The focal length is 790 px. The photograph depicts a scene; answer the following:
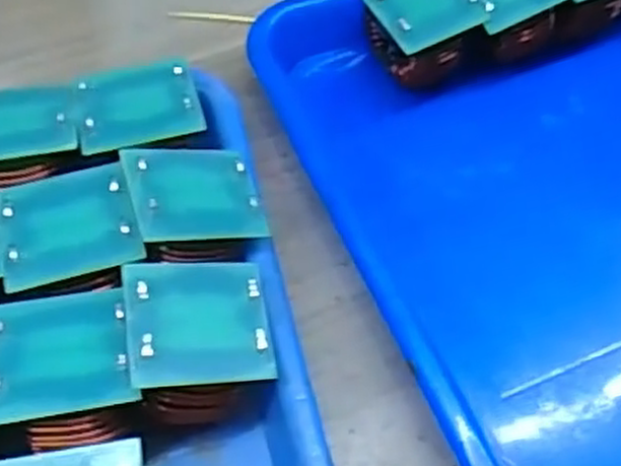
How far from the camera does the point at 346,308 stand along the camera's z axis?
0.323 m

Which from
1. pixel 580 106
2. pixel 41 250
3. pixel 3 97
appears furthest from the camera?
pixel 580 106

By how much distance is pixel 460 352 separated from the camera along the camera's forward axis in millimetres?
308

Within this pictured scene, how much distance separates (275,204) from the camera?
0.353 meters

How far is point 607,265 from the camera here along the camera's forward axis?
0.341 meters

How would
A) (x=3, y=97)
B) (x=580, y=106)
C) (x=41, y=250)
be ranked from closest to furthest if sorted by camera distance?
(x=41, y=250)
(x=3, y=97)
(x=580, y=106)

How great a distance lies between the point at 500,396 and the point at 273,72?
172 millimetres

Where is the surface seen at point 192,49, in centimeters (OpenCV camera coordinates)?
(-6.0, -9.4, 40.7)

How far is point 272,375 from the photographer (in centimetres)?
26.6

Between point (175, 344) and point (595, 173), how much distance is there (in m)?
0.217

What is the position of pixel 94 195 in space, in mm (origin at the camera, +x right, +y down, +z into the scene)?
(-78, -14, 295)

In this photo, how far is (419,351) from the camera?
0.918 feet

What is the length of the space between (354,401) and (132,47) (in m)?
0.222

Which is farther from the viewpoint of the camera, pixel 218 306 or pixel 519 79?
pixel 519 79

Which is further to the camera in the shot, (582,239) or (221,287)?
(582,239)

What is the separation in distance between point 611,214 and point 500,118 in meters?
0.070

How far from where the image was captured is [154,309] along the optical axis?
26.2 cm

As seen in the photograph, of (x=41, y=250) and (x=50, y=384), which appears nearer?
(x=50, y=384)

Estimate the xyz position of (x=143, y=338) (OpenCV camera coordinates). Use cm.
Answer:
(-5.2, 3.3, 25.4)

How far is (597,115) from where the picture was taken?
38.1cm

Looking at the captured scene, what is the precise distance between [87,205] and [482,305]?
0.525 feet

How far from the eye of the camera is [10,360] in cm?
26.2

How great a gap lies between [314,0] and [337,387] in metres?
0.177
